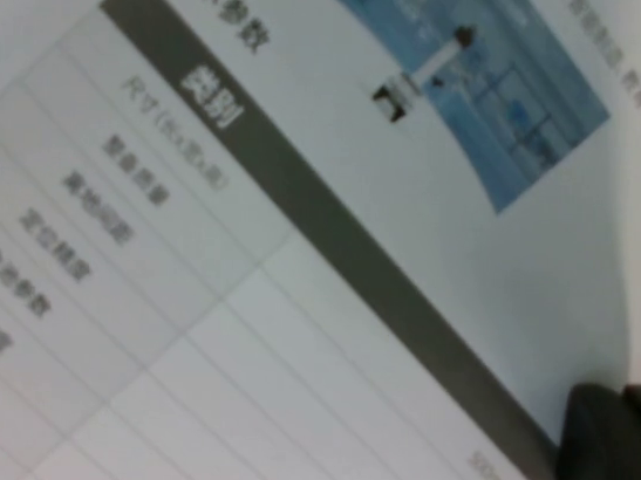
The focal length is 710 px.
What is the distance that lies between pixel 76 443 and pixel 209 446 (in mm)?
20

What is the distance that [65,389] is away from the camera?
0.108 metres

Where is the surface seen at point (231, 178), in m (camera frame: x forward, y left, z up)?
(0.105, 0.013, 0.009)

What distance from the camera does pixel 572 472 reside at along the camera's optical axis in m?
0.109

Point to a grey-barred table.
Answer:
[309,217]

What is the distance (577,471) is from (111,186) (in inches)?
3.19

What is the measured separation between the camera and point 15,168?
0.337ft

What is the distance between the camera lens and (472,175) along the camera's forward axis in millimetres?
108

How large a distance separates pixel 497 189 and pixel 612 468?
0.043 m

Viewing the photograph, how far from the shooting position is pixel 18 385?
10.7 cm

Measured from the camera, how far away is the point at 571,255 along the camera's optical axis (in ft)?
0.366

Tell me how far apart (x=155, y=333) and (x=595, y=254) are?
69 millimetres

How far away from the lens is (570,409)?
0.370 feet

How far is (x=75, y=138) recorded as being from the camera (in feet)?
0.338

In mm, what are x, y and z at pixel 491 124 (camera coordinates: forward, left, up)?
(107, -26, 17)
